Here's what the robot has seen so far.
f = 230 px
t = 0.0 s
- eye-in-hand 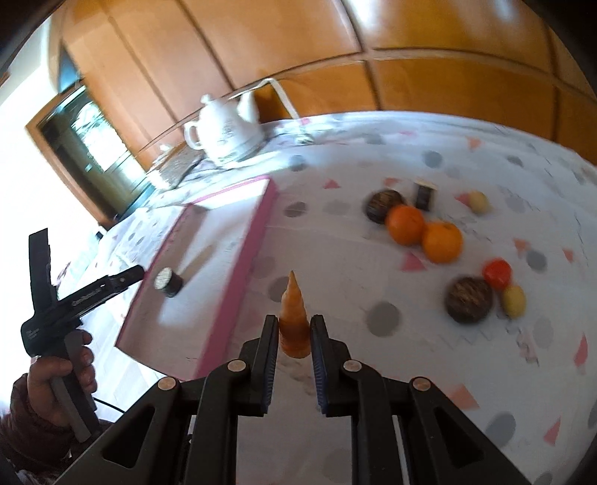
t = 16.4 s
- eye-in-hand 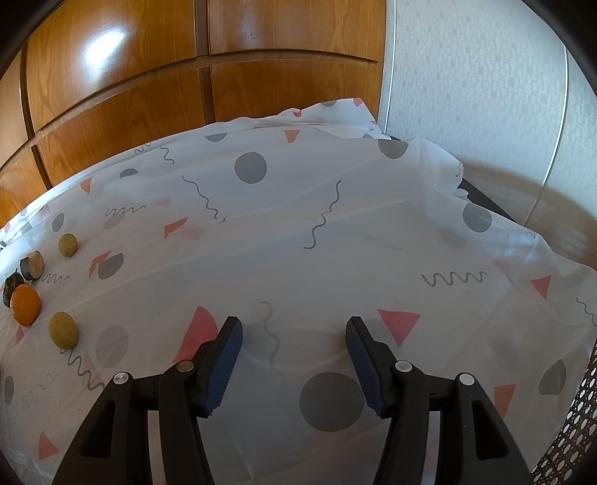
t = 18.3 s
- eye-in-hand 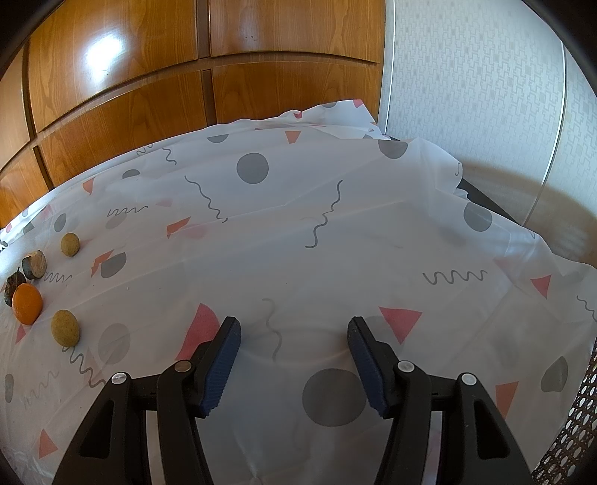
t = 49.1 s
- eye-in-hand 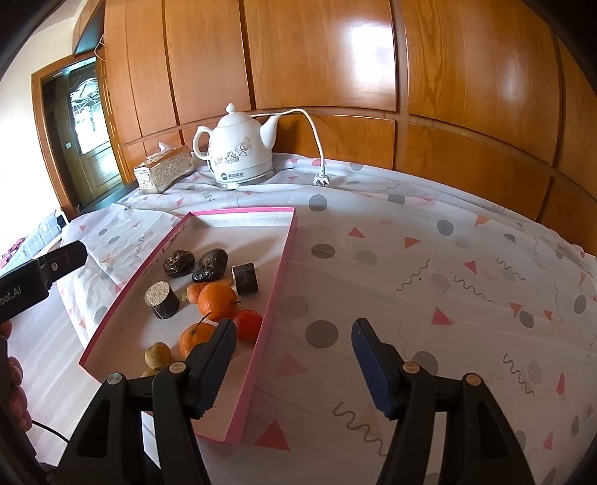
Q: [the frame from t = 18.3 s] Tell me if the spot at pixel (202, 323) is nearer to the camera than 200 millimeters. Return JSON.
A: {"estimate": true}
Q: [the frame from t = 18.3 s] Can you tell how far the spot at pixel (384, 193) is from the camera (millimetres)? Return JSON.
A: {"estimate_mm": 197}
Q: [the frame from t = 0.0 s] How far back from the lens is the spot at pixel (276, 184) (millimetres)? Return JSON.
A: {"estimate_mm": 357}
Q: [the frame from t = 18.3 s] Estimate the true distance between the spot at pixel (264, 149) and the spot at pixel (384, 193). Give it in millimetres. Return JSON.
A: {"estimate_mm": 119}
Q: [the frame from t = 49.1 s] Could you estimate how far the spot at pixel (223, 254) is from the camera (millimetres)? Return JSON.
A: {"estimate_mm": 250}
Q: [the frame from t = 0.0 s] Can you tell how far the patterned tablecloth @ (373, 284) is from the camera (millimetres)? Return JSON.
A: {"estimate_mm": 196}
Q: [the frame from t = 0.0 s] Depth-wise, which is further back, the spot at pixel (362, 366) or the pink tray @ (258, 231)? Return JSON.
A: {"estimate": "pink tray @ (258, 231)"}
